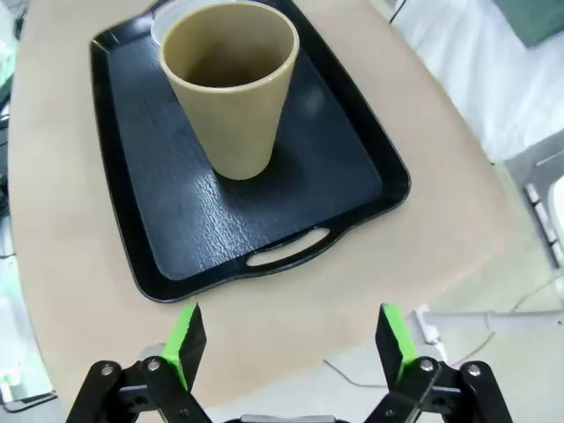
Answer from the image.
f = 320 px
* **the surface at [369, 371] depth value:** 1093 millimeters
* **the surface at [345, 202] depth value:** 327 millimeters
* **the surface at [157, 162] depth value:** 323 millimeters
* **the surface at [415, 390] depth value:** 78 millimeters
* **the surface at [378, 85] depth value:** 374 millimeters
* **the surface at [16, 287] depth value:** 400 millimeters
